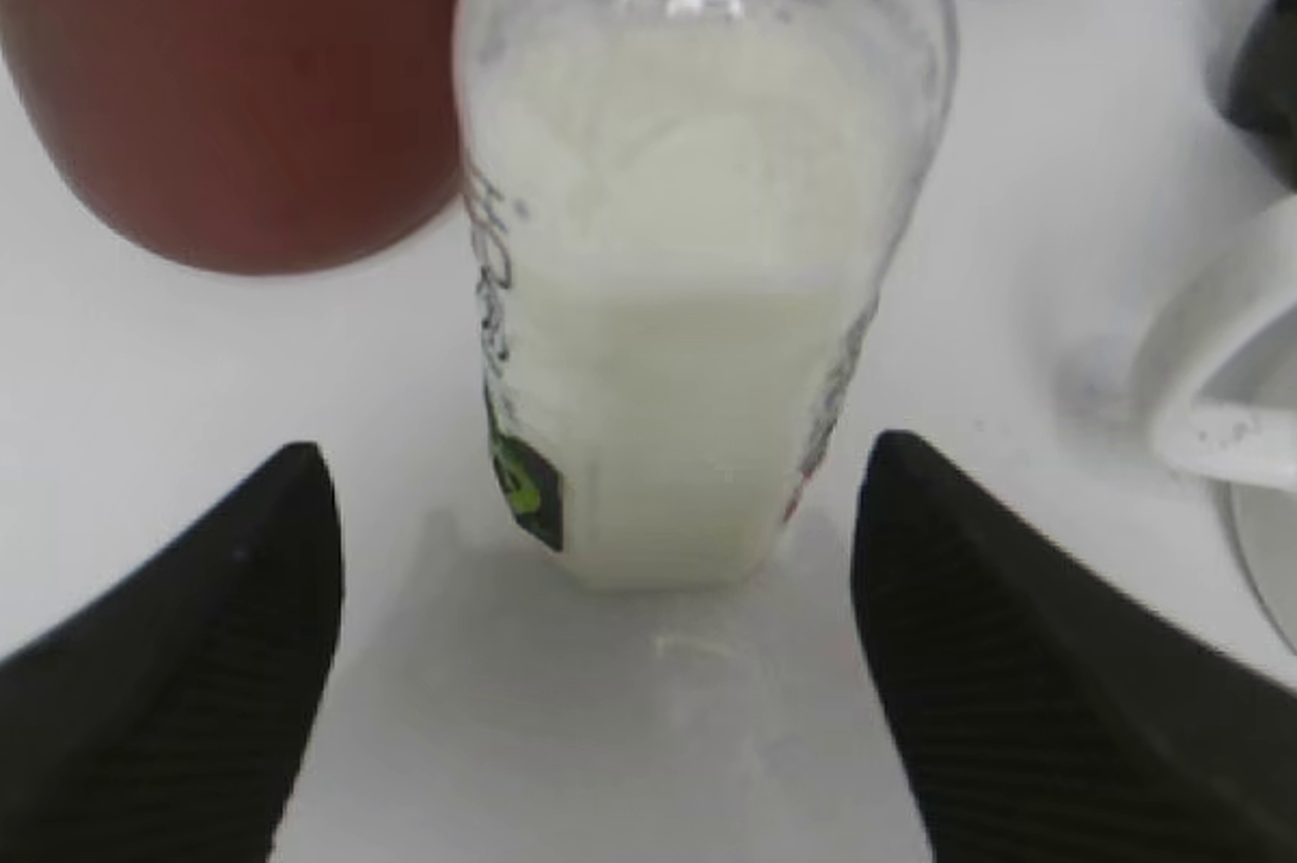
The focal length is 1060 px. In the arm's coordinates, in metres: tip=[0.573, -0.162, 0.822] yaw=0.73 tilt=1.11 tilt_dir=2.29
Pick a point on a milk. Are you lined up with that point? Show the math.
Milk: pixel (687, 259)
Going straight down, the gripper lands at: (592, 694)
Offset right in the image ≈ 0.008 m
Offset up in the image ≈ 0.015 m
Image right, in the arm's axes = (cos(yaw), sin(yaw)) = (cos(0.73), sin(0.73)) = (0.745, 0.667)
Image up, in the arm's axes = (-sin(yaw), cos(yaw)) = (-0.667, 0.745)
Move = offset right × image right + offset up × image up = 0.008 × (0.745, 0.667) + 0.015 × (-0.667, 0.745) = (-0.004, 0.017) m
Target = tip + move = (0.573, -0.162) + (-0.004, 0.017) = (0.569, -0.145) m
Distance to move = √((-0.004)² + 0.017²) = 0.017 m
Lined up (within 0.02 m)? 0.017 < 0.02, so yes
